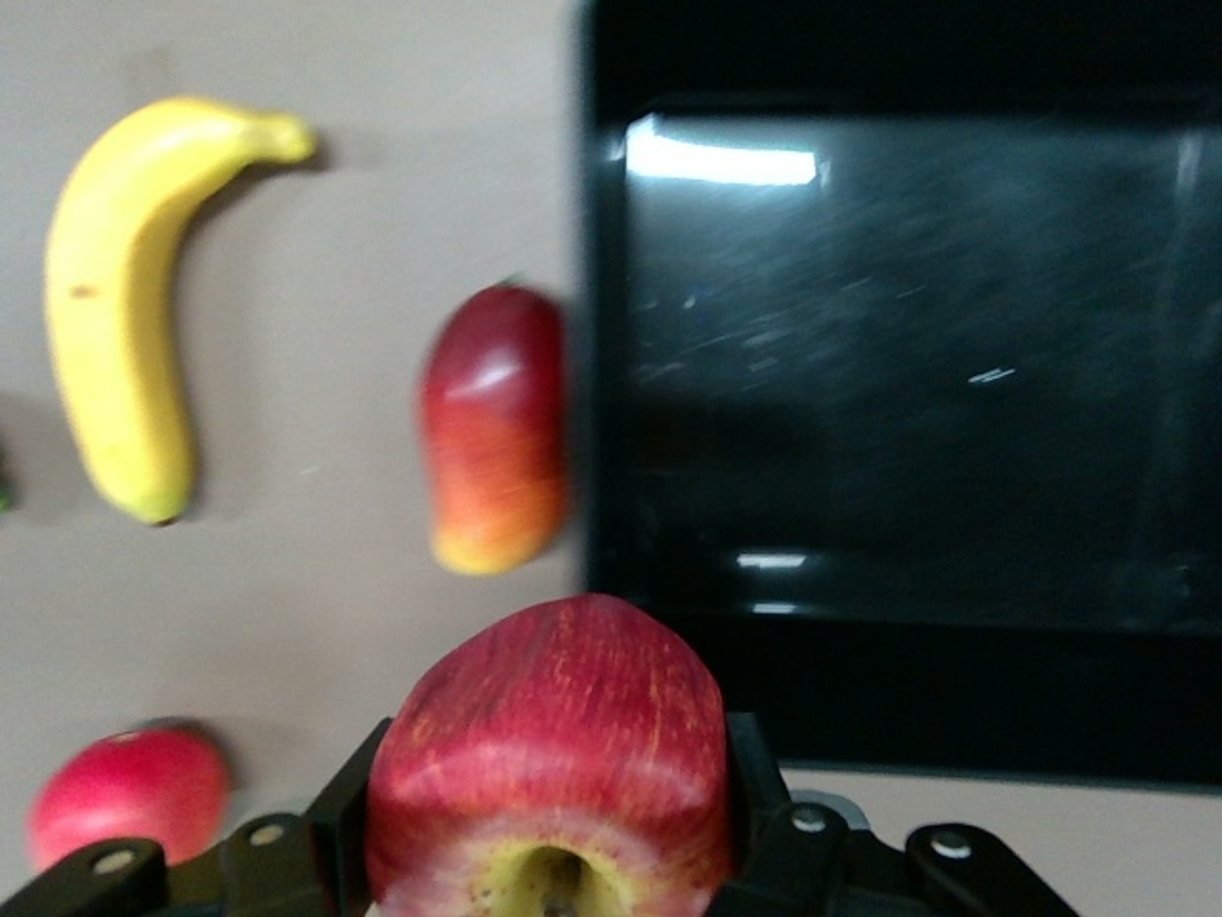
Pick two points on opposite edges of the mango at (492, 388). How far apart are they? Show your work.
Physical size ≈ 11.5 cm
Edges: (490, 287), (496, 572)
Apparent size = √((496 - 490)² + (572 - 287)²) = 285 px
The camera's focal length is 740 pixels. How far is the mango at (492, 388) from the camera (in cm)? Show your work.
Depth = focal length × physical size / apparent size = 740 × 11.5 / 285 = 29.9 cm
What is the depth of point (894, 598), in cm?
33.4
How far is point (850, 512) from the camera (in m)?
0.326
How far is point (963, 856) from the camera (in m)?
0.100
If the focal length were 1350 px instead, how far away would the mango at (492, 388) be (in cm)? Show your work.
Depth = focal length × physical size / apparent size = 1350 × 11.5 / 285 = 54.5 cm
